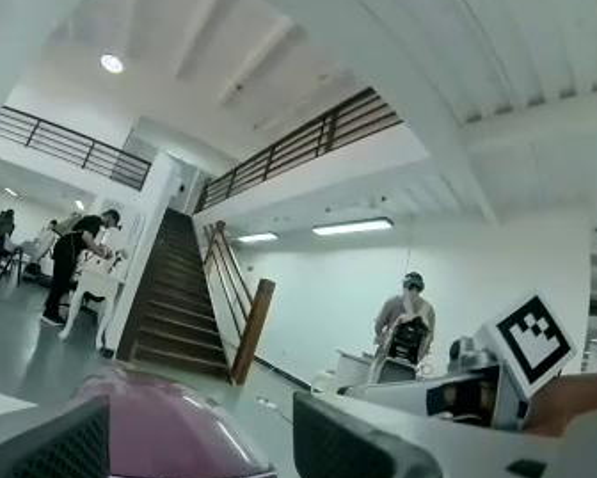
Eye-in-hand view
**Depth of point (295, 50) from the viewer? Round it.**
537 cm from the camera.

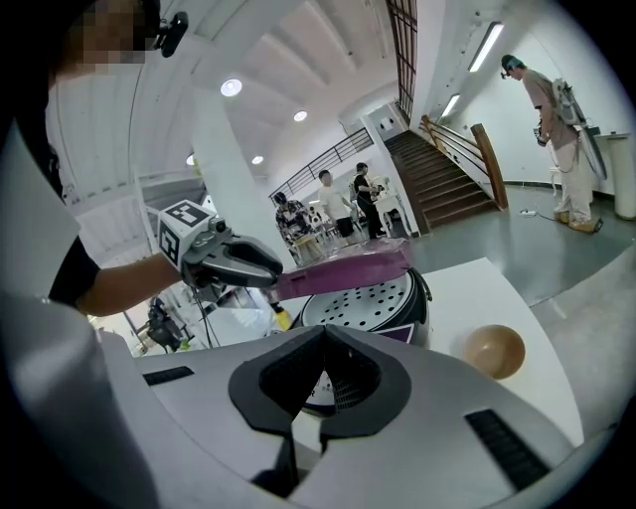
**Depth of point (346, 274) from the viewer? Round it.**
16 cm from the camera.

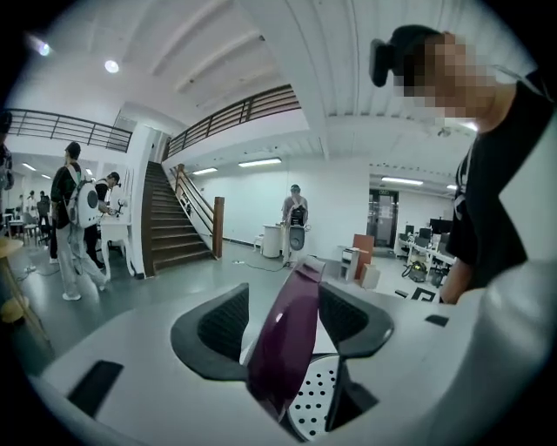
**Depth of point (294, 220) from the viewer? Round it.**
220 cm from the camera.

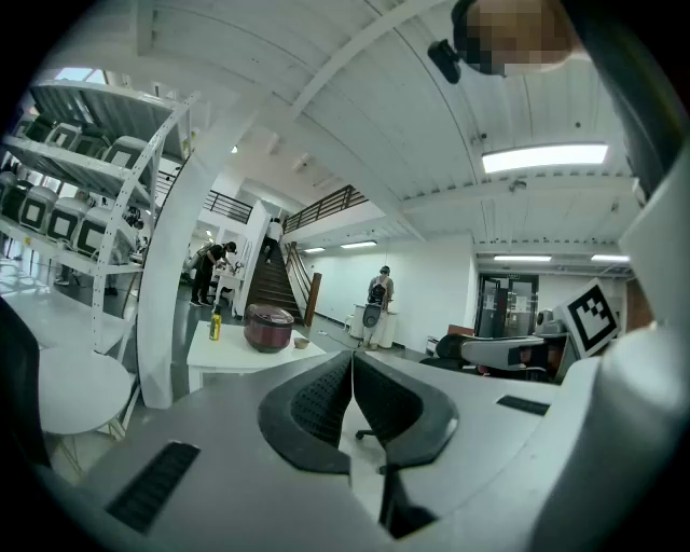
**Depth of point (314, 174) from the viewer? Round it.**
696 cm from the camera.

